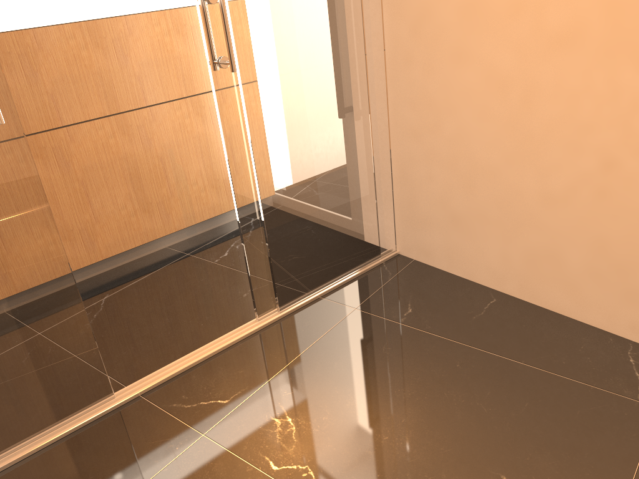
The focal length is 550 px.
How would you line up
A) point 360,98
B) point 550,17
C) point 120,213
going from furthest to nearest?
1. point 120,213
2. point 360,98
3. point 550,17

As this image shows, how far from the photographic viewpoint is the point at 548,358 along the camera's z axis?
2.29 m

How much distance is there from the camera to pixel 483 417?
2.03 metres

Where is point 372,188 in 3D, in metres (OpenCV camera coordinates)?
(0.29, -0.27, 2.99)

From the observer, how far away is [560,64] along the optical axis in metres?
2.14

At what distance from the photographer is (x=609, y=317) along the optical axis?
2368 millimetres

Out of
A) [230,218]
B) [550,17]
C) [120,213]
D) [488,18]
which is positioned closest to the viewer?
[550,17]

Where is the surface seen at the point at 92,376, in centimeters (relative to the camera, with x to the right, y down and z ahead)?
(-92, 55, 224)

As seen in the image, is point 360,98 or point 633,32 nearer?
point 633,32

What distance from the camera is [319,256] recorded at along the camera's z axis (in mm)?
2856

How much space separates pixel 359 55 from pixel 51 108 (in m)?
1.68

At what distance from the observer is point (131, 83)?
3237 millimetres

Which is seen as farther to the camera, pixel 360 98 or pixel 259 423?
pixel 360 98

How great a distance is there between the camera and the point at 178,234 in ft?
12.3

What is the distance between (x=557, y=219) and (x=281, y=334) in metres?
1.35

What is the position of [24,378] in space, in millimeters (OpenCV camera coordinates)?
(-1102, 518, 2064)

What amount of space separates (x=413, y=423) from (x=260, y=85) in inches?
59.0

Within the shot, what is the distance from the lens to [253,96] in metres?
2.35

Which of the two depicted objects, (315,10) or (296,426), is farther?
(315,10)

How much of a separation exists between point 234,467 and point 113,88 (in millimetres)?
2255

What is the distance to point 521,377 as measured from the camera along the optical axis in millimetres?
2203

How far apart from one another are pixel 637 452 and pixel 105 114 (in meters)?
3.01

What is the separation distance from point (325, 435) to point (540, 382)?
868 mm
